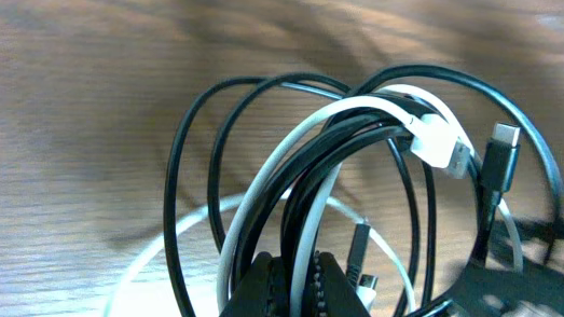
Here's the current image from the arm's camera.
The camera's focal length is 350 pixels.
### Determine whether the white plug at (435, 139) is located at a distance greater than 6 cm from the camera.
Yes.

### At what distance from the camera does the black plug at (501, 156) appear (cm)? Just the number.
11.9

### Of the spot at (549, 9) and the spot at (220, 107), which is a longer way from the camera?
spot at (549, 9)

